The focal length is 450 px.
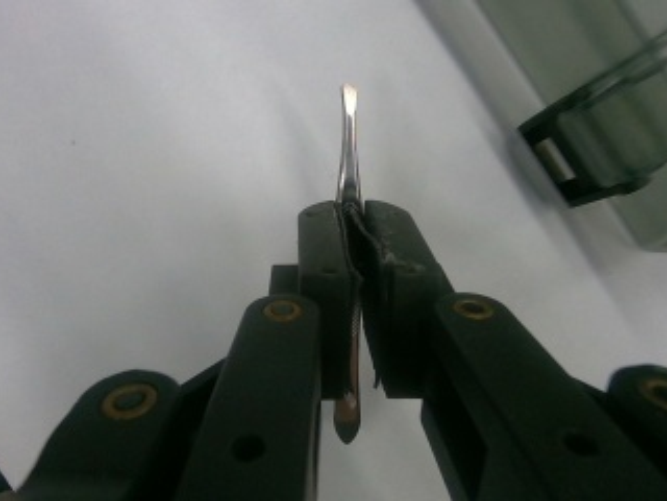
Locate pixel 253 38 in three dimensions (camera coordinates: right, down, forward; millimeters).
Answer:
(-23, -59, 126)

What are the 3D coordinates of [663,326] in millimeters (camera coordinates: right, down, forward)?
(95, 22, 133)

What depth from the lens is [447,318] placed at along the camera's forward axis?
0.072 m

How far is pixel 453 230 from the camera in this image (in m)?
0.129

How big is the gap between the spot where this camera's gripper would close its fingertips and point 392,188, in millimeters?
31

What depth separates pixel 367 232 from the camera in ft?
0.302

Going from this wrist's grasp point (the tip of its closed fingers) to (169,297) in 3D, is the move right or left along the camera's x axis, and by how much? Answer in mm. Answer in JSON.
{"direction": "left", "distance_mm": 50}

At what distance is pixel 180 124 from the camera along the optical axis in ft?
0.411

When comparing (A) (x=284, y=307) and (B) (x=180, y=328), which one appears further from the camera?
(B) (x=180, y=328)

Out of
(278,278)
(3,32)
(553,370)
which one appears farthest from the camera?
(3,32)

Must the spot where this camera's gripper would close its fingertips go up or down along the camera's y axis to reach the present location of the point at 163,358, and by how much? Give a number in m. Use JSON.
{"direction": "down", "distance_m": 0.024}

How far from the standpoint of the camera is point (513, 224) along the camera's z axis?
0.426ft

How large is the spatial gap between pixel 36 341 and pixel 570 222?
0.155 meters

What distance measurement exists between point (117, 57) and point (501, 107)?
0.109m

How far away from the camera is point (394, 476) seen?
0.425 feet

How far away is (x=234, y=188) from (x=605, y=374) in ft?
0.389

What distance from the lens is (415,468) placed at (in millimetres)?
130

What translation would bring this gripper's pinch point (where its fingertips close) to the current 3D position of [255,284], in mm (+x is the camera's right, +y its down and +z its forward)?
(-26, 3, 14)

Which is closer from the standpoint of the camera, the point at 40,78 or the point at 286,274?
the point at 286,274

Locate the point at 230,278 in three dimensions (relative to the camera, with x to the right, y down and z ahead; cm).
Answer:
(-2.9, 0.8, 12.6)

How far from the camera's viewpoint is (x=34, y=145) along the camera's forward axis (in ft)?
0.404

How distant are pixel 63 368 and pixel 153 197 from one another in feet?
0.179

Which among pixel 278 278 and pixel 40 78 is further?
pixel 40 78

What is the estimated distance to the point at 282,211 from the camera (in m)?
0.127

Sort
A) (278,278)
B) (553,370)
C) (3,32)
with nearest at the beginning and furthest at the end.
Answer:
1. (553,370)
2. (278,278)
3. (3,32)

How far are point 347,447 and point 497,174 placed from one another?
8.8cm
